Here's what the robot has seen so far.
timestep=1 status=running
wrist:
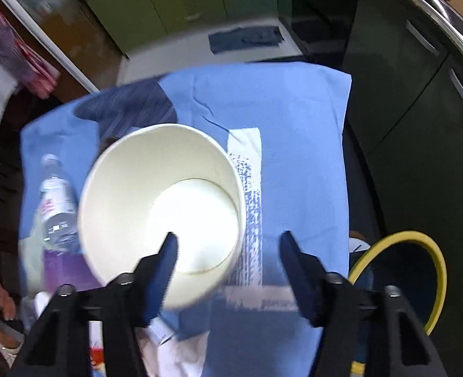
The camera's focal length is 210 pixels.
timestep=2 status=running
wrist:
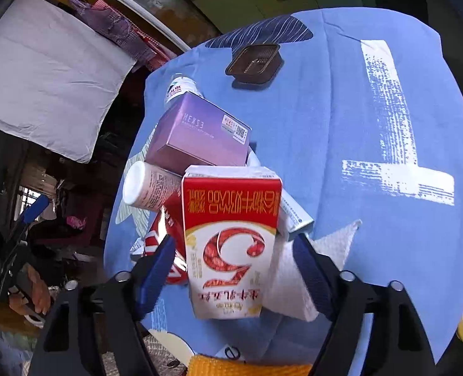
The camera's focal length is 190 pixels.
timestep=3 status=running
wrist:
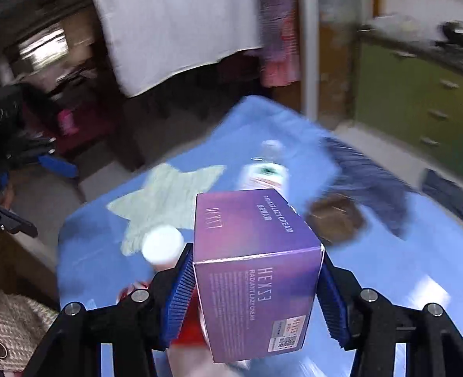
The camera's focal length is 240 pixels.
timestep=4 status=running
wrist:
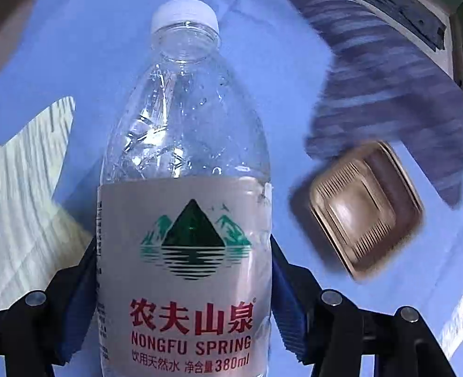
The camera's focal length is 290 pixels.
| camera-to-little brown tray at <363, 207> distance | 0.175 m |
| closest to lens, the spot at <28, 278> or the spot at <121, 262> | the spot at <121, 262> |
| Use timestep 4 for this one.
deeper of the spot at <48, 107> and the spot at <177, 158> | the spot at <48, 107> |
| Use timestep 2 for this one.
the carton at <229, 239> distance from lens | 0.100 m |
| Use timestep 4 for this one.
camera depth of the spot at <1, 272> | 0.171 m |
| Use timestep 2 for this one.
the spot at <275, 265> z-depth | 0.119 m |
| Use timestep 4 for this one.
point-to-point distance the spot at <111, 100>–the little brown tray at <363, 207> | 0.189 m |
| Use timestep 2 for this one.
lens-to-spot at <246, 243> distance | 0.101 m |
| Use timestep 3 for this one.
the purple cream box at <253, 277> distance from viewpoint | 0.095 m |
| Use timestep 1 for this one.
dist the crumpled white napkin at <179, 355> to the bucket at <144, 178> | 0.194 m |
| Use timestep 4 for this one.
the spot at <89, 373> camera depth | 0.167 m |
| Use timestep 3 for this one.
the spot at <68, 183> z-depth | 1.826 m |
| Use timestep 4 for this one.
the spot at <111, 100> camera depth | 0.187 m |
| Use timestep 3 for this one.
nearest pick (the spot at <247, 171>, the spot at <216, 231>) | the spot at <216, 231> |
